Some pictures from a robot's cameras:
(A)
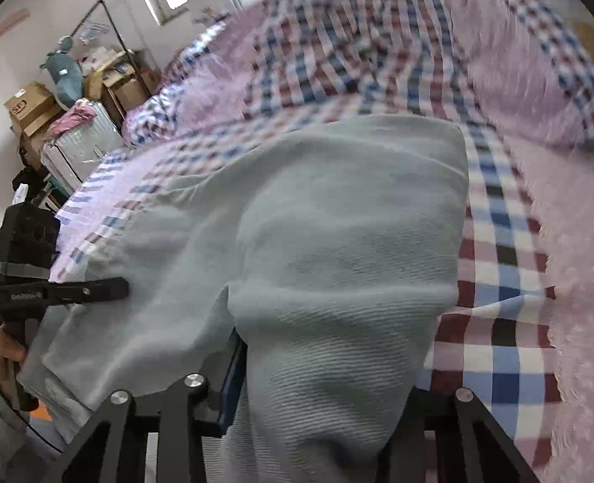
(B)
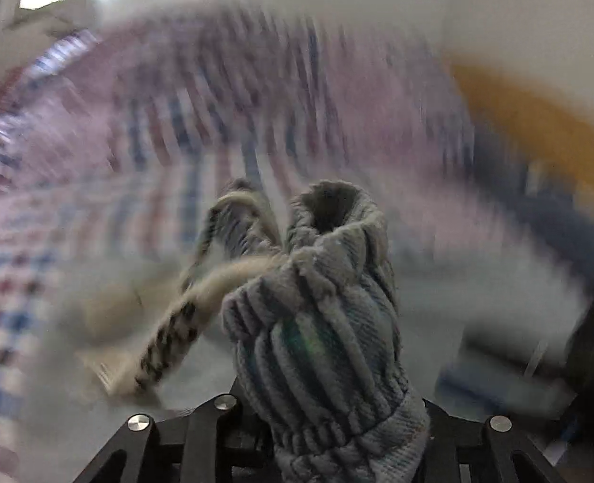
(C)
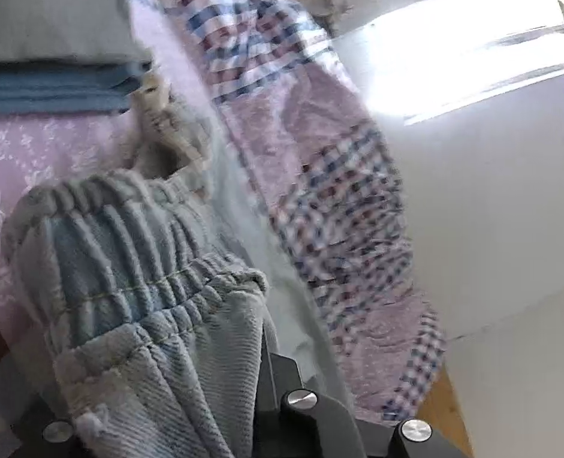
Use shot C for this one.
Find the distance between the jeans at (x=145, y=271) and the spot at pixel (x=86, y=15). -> Roughly 18.3 centimetres
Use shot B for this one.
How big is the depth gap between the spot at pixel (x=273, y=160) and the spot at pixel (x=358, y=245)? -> Roughly 48.0 centimetres
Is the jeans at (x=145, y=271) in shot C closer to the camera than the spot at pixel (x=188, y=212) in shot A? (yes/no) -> Yes
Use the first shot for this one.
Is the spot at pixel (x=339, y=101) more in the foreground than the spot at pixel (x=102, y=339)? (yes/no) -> No
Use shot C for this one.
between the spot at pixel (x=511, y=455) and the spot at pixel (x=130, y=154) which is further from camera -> The spot at pixel (x=511, y=455)
